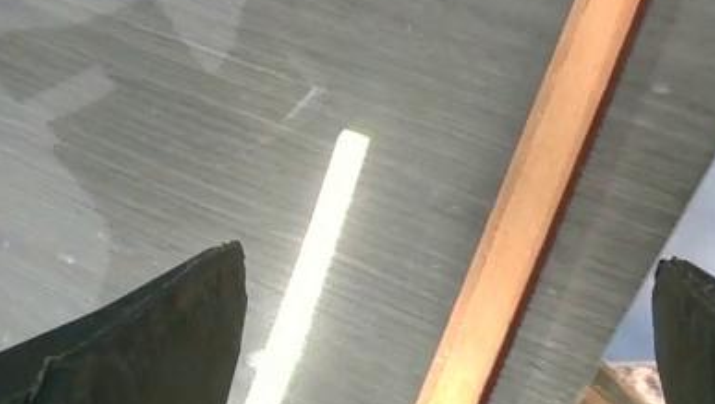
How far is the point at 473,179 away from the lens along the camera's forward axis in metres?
0.258

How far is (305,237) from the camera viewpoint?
28.3 cm

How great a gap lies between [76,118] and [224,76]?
0.217ft

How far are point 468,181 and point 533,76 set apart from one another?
0.131 ft

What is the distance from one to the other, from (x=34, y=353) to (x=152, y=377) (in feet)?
0.056

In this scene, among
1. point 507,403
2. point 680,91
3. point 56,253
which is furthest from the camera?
point 56,253

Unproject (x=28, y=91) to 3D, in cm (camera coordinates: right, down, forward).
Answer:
(-12.7, -4.4, 32.9)

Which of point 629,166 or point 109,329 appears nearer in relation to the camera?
point 109,329

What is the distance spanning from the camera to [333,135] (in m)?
0.278

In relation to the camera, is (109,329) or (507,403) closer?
(109,329)

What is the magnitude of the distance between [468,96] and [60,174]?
6.51 inches

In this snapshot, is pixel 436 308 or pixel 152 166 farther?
pixel 152 166

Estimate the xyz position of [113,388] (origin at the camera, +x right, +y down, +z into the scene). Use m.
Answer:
(-0.029, 0.023, 0.102)

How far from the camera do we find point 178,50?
0.987ft

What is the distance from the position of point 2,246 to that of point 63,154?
0.156ft

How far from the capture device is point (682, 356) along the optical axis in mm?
125

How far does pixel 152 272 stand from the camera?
30.9 cm

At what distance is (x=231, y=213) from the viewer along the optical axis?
0.967 ft

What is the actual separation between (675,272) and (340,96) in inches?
6.44

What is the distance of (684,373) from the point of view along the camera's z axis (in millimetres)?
124

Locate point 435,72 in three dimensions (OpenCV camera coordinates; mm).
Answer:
(26, -43, 262)

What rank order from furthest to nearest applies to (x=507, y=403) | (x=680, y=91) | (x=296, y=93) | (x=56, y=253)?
(x=56, y=253) → (x=296, y=93) → (x=507, y=403) → (x=680, y=91)

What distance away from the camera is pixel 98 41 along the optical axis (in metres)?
0.315
